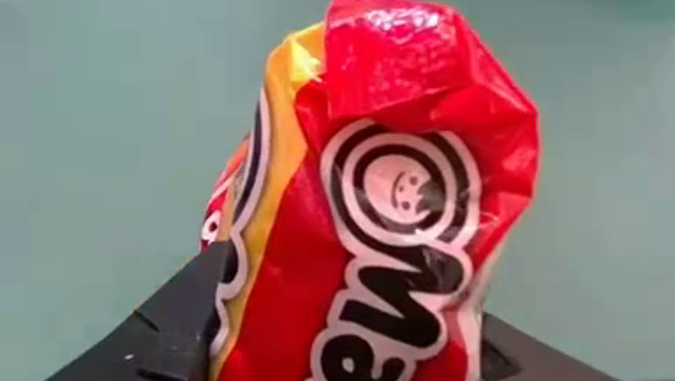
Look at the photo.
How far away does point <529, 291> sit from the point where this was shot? 8.2 in
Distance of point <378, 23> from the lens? 2.7 in
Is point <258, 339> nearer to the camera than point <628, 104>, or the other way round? Point <258, 339>
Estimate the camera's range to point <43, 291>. 8.5 in
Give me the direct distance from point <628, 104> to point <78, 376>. 8.5 in
